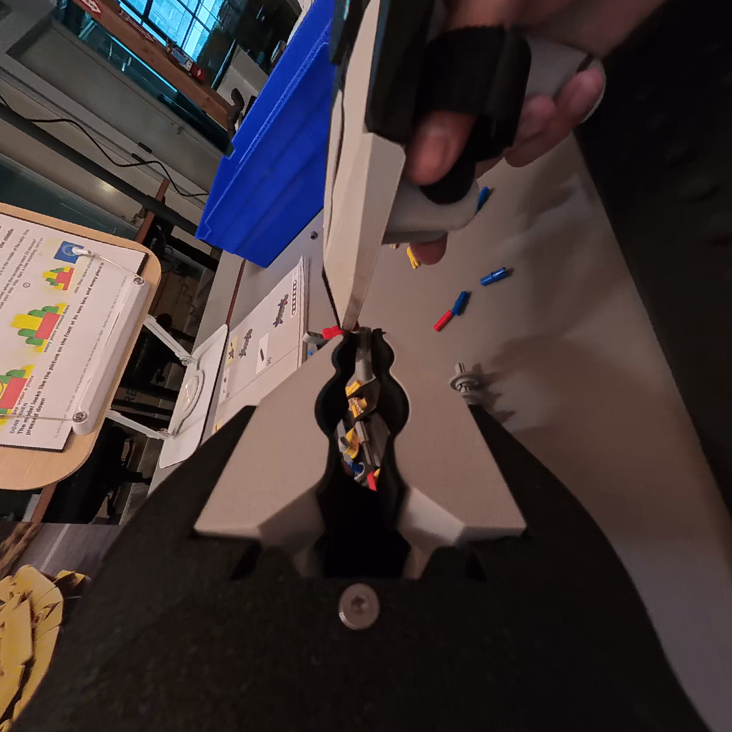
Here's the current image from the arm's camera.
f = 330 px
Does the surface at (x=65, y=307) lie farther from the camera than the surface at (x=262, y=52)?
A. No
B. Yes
A.
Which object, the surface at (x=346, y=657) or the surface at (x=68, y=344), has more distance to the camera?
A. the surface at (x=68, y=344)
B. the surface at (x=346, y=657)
A.
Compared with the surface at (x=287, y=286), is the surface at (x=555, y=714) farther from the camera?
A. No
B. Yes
A.
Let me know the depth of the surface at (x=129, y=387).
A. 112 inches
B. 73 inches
B.
